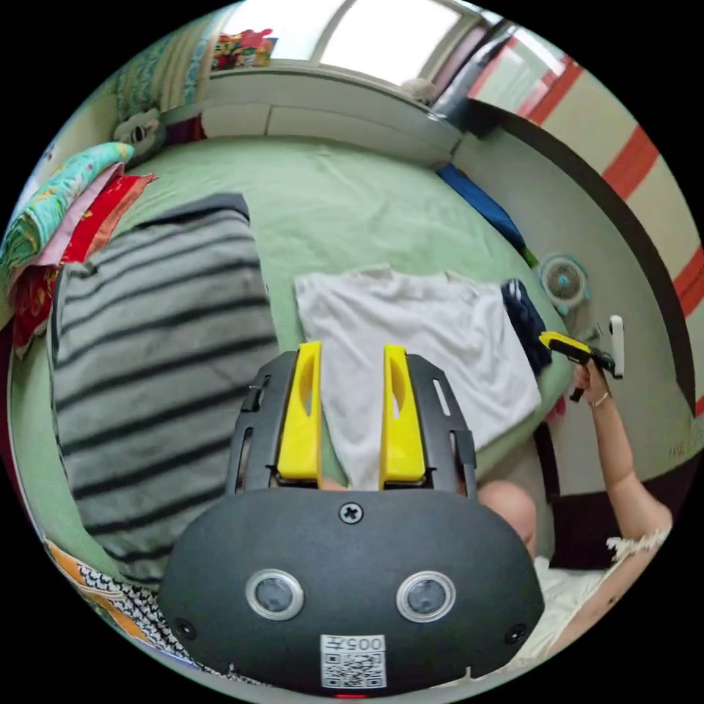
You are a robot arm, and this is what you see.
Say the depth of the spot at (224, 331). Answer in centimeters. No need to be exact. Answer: 17 centimeters
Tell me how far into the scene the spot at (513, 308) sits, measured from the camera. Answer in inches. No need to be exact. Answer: 20 inches
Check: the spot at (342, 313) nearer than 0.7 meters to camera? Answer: yes
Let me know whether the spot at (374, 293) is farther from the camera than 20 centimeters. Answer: yes
